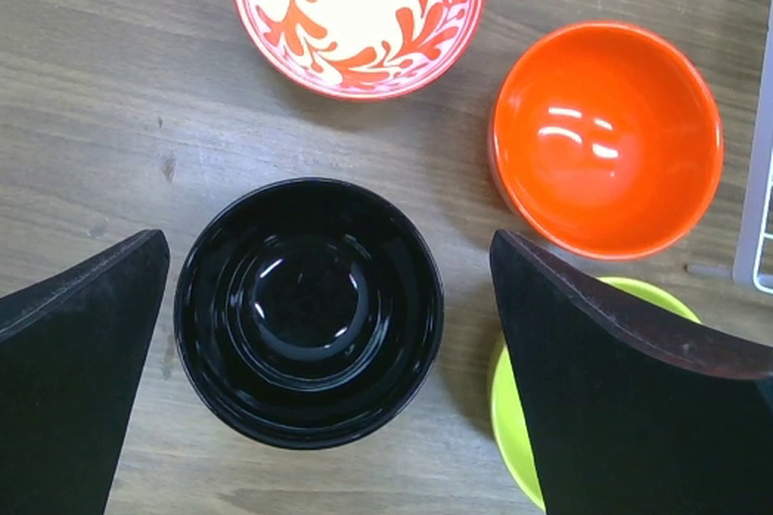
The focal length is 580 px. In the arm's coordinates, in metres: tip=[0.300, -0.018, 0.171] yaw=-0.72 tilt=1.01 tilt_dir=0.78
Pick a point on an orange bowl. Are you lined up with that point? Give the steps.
Orange bowl: pixel (605, 124)
Spot straight below the gripper: (307, 248)
Error right in the picture ≈ 0.152 m
Error up in the picture ≈ 0.062 m
Picture right, in the arm's axes = (cos(yaw), sin(yaw)) = (cos(-0.72), sin(-0.72)) = (0.752, -0.659)
Picture up, in the arm's axes = (-sin(yaw), cos(yaw)) = (0.659, 0.752)
Move = error right · picture right + error up · picture up = 0.152 · (0.752, -0.659) + 0.062 · (0.659, 0.752) = (0.155, -0.054) m
New position = tip + move = (0.300, -0.018) + (0.155, -0.054) = (0.455, -0.072) m
Length of the move = √(0.155² + (-0.054)²) = 0.164 m
Lined up (within 0.02 m)? 0.164 ≥ 0.02, so no
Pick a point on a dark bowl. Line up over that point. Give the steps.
Dark bowl: pixel (310, 297)
Spot straight below the gripper: (307, 248)
Error right in the picture ≈ 0.003 m
Error up in the picture ≈ -0.024 m
Picture right, in the arm's axes = (cos(yaw), sin(yaw)) = (cos(-0.72), sin(-0.72)) = (0.752, -0.659)
Picture up, in the arm's axes = (-sin(yaw), cos(yaw)) = (0.659, 0.752)
Move = error right · picture right + error up · picture up = 0.003 · (0.752, -0.659) + (-0.024) · (0.659, 0.752) = (-0.014, -0.020) m
New position = tip + move = (0.300, -0.018) + (-0.014, -0.020) = (0.286, -0.038) m
Length of the move = √((-0.014)² + (-0.020)²) = 0.024 m
Already lined up (within 0.02 m)? 0.024 ≥ 0.02, so no
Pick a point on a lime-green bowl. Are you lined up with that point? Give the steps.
Lime-green bowl: pixel (511, 430)
Spot straight below the gripper: (307, 248)
Error right in the picture ≈ 0.098 m
Error up in the picture ≈ -0.088 m
Picture right, in the arm's axes = (cos(yaw), sin(yaw)) = (cos(-0.72), sin(-0.72)) = (0.752, -0.659)
Picture up, in the arm's axes = (-sin(yaw), cos(yaw)) = (0.659, 0.752)
Move = error right · picture right + error up · picture up = 0.098 · (0.752, -0.659) + (-0.088) · (0.659, 0.752) = (0.016, -0.131) m
New position = tip + move = (0.300, -0.018) + (0.016, -0.131) = (0.316, -0.149) m
Length of the move = √(0.016² + (-0.131)²) = 0.132 m
Lined up (within 0.02 m)? 0.132 ≥ 0.02, so no
